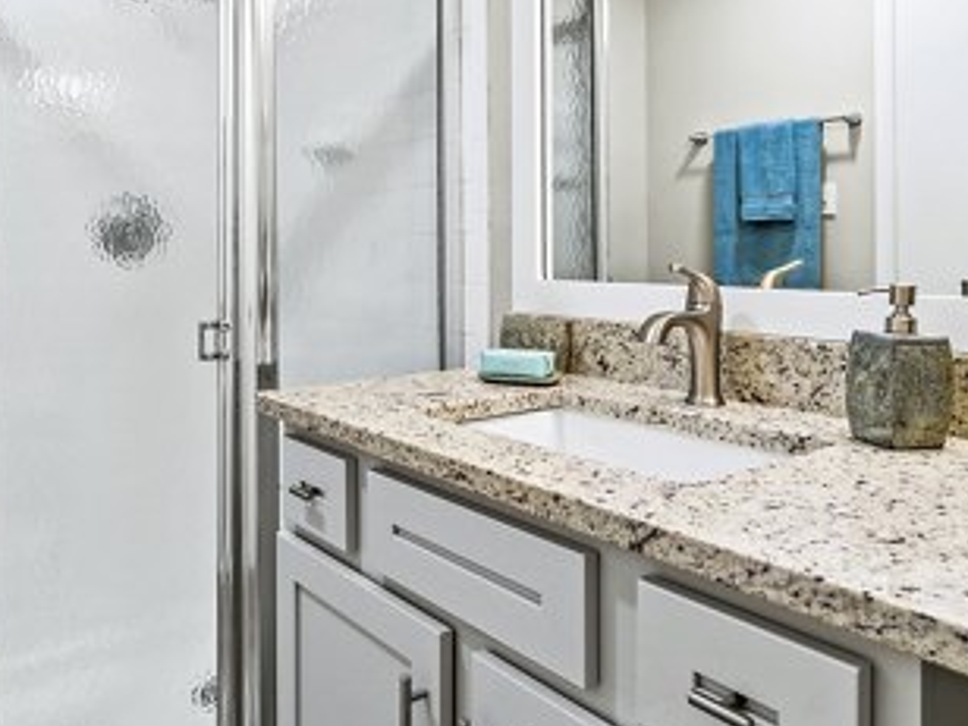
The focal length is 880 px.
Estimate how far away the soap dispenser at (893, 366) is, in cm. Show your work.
Endpoints: (902, 283), (897, 450)
Real span: about 19.1 cm
Apparent span = sqrt((902 - 897)^2 + (450 - 283)^2) = 167 px
Distance = focal length * real span / apparent span = 880 * 19.1 / 167 = 100.6 cm
